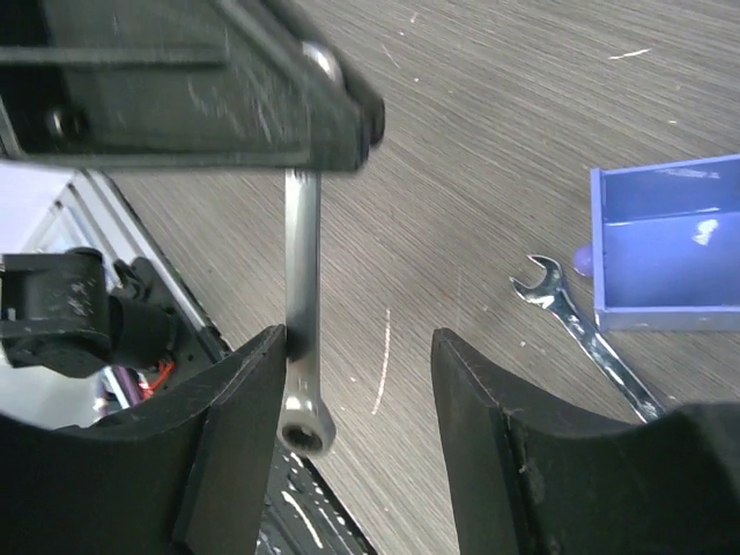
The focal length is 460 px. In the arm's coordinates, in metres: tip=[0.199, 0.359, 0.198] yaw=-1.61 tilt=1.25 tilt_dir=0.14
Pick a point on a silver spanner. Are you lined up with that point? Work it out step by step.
Silver spanner: at (548, 295)
Spot straight below the gripper: (485, 389)
Error right in the picture ≈ 0.047 m
Error up in the picture ≈ 0.057 m
Picture right, in the arm's axes = (cos(yaw), sin(yaw)) = (cos(-1.61), sin(-1.61)) = (-0.039, -0.999)
Picture up, in the arm's axes = (-sin(yaw), cos(yaw)) = (0.999, -0.039)
Move = error right × picture right + error up × picture up = 0.047 × (-0.039, -0.999) + 0.057 × (0.999, -0.039) = (0.055, -0.049) m
Goal = tip + move = (0.199, 0.359) + (0.055, -0.049) = (0.254, 0.310) m
Distance to move = √(0.055² + (-0.049)²) = 0.074 m
Lined up (within 0.02 m)? 0.074 ≥ 0.02, so no
